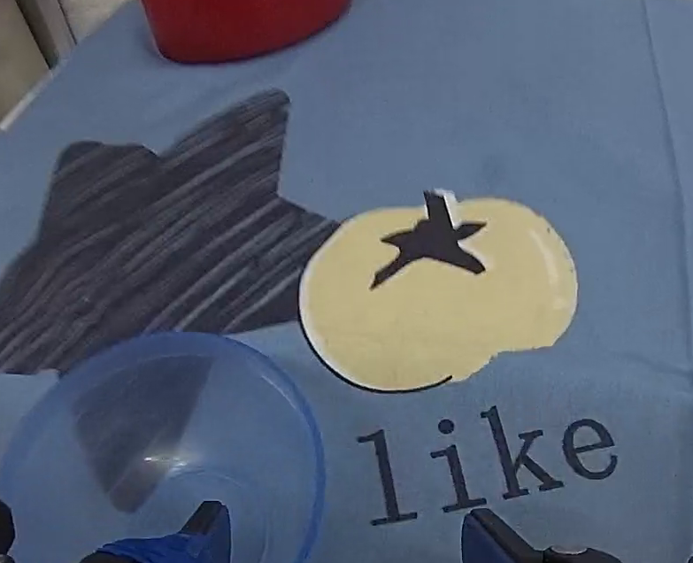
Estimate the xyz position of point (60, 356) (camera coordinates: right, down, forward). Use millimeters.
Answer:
(-122, 30, 261)

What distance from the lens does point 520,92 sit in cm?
33.0

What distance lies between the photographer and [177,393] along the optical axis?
18.9cm

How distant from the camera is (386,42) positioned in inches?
15.04

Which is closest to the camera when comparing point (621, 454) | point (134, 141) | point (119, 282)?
point (621, 454)

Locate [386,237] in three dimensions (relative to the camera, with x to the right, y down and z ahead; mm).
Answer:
(16, -18, 274)

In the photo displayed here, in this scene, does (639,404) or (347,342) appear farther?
(347,342)

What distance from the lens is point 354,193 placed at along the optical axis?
0.30 metres

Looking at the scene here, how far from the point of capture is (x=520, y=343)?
230mm

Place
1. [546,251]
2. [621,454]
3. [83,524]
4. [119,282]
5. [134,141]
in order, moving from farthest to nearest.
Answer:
[134,141] > [119,282] > [546,251] > [621,454] > [83,524]

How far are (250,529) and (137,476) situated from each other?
0.04m

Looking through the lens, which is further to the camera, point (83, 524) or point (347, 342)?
point (347, 342)

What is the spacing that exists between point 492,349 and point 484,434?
34 millimetres

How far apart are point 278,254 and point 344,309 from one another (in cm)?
4.3

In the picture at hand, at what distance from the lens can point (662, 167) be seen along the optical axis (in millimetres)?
280

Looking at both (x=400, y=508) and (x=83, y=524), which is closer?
(x=83, y=524)

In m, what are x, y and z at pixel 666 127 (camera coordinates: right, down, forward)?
(0.159, -0.081, 0.298)

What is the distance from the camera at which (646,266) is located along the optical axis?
0.801 ft

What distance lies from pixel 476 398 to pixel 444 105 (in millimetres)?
171

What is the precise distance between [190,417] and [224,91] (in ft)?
0.78

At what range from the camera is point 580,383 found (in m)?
0.22

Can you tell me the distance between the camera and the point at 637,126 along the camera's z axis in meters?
0.30

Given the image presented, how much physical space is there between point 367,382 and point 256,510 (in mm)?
61
